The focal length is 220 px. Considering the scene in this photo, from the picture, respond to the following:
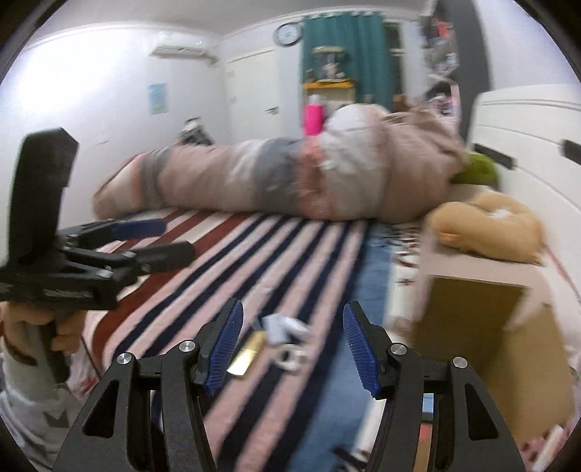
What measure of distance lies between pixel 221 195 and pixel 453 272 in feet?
2.30

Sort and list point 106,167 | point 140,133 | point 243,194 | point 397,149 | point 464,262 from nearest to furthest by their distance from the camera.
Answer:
1. point 464,262
2. point 397,149
3. point 243,194
4. point 106,167
5. point 140,133

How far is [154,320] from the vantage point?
1.217 feet

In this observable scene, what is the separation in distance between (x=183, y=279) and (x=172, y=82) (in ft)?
9.79

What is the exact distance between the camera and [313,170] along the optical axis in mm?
628

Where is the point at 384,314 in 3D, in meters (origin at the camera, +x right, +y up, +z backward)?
(0.171, -0.122, -0.366)

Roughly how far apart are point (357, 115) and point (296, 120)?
272.2 centimetres

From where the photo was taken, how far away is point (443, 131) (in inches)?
18.89

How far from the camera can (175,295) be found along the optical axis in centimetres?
43.6

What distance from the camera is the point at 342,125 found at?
551 mm

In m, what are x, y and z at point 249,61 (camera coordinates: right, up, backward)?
(-0.620, 2.864, -2.511)

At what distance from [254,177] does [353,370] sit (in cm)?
59.6

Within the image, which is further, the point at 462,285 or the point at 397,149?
the point at 397,149

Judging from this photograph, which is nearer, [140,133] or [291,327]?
[291,327]

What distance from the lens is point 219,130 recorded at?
302.8 centimetres

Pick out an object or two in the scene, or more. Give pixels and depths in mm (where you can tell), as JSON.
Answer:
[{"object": "flat gold box", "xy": [247, 356], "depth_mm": 308}, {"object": "cardboard box", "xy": [490, 349]}]

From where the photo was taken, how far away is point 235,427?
8.49 inches

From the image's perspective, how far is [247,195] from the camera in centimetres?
70.6
